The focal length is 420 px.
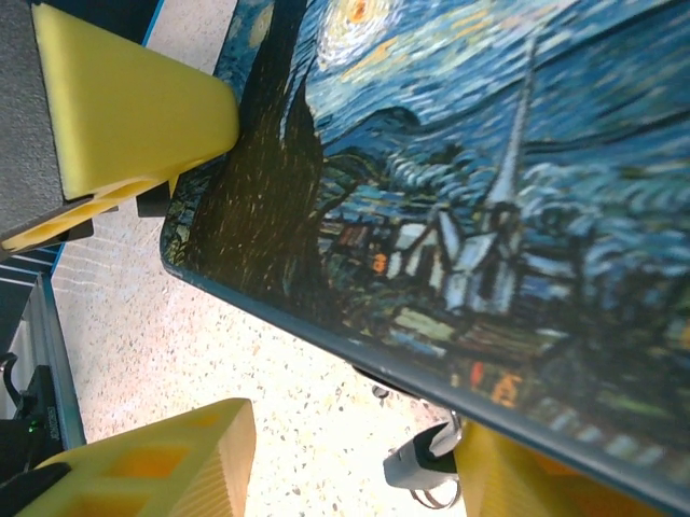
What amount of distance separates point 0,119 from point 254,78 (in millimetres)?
51

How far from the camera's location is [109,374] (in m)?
0.322

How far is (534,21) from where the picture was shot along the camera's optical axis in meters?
0.052

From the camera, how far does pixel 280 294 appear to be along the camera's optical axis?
75 millimetres

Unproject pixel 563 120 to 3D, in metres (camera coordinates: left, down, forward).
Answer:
(-0.024, -0.016, 0.047)

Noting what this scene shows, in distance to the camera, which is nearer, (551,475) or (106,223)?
(551,475)

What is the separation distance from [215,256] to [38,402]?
42.9cm

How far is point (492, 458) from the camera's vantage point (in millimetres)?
70

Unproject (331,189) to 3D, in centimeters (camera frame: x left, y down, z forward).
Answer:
(0.3, -1.3, 7.3)

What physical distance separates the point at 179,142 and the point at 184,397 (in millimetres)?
185

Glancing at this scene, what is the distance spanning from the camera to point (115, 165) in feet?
0.273

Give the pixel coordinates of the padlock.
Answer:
(426, 466)

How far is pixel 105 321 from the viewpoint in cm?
35.9

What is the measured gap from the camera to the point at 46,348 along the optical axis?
46.2 cm

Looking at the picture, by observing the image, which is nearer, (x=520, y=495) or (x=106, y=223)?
(x=520, y=495)

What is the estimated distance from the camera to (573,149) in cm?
4.6

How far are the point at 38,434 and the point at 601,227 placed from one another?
1.485ft

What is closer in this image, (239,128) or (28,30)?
(28,30)
